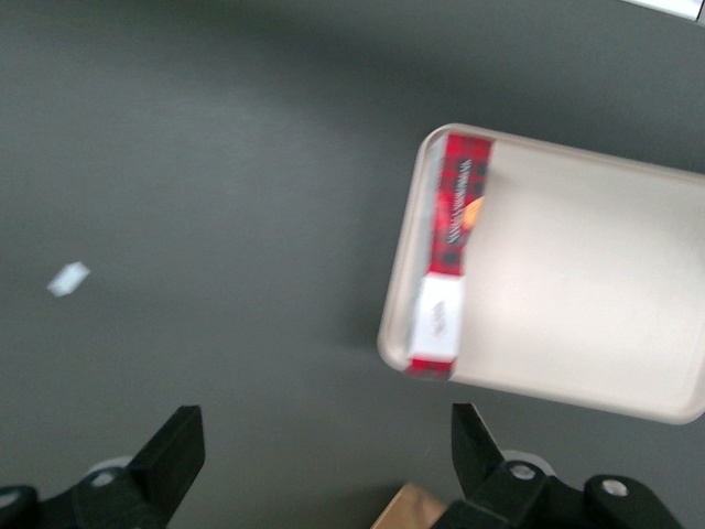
How far away does point (292, 305) sit from the point where this was shot? Use centimetres. A rough figure will do. Reply in plain English. -> The camera is 48 cm from point (292, 305).
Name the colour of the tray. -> Cream or off-white
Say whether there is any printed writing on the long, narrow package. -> Yes, there is.
What's nearer the camera in this picture, the small white scrap seen at (69, 279) or the red cookie box seen at (452, 244)? Reply in plain English. -> It's the red cookie box.
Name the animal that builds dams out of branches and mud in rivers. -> The beaver builds dams out of branches and mud.
Identify the one closer to the camera: point (453, 198) or point (452, 488). Reply in plain English. -> I'd say point (453, 198).
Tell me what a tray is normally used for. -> A tray is normally used for holding or carrying items.
Quick check: how far is the small white scrap seen at (69, 279) from the red cookie box seen at (452, 244)? Use centimetres. A rough figure will do. Reply in plain English. -> Just about 42 cm.
